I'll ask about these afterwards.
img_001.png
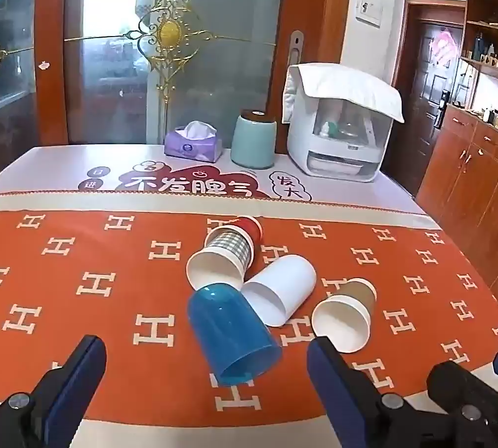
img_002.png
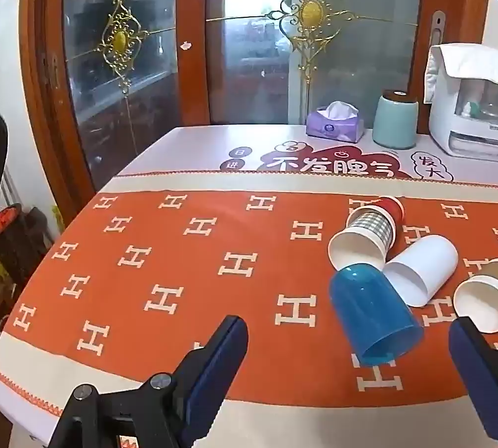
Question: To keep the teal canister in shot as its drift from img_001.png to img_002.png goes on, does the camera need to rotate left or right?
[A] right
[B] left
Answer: [A] right

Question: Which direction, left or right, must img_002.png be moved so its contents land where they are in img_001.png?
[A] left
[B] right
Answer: [A] left

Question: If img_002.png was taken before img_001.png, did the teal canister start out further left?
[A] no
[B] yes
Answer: [A] no

